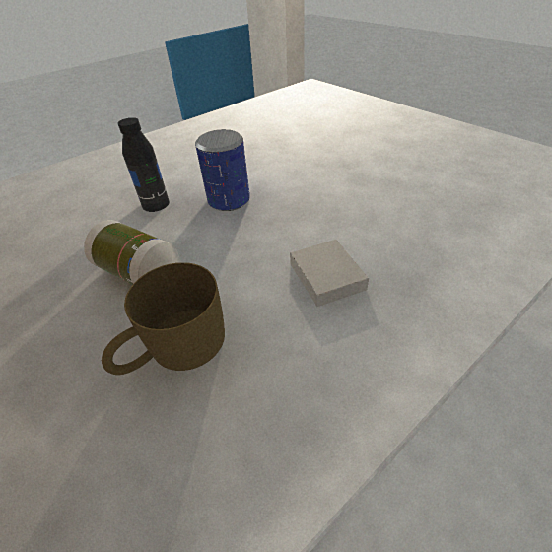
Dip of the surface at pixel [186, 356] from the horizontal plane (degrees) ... 86
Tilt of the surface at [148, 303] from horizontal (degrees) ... 88
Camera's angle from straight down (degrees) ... 46
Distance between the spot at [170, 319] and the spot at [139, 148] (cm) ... 27.7
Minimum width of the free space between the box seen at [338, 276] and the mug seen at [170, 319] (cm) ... 11.2
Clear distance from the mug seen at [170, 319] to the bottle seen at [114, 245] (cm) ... 0.6
